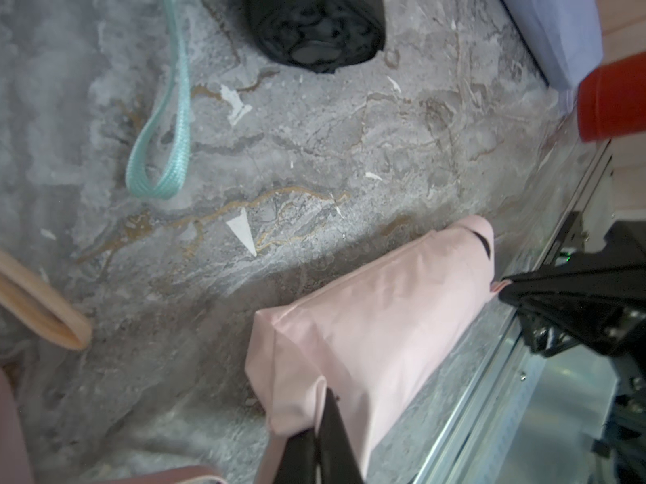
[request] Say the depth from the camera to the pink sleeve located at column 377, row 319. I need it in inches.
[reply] Roughly 4.4 in from the viewpoint.
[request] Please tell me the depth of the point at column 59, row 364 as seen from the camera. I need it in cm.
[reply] Maybe 8.3 cm.
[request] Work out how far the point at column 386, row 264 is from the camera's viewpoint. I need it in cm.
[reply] About 13.6 cm.
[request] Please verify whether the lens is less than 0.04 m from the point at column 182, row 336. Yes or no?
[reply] No
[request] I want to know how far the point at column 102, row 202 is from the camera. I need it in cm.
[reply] Looks like 8.8 cm.
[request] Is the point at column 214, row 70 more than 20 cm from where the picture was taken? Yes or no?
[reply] No
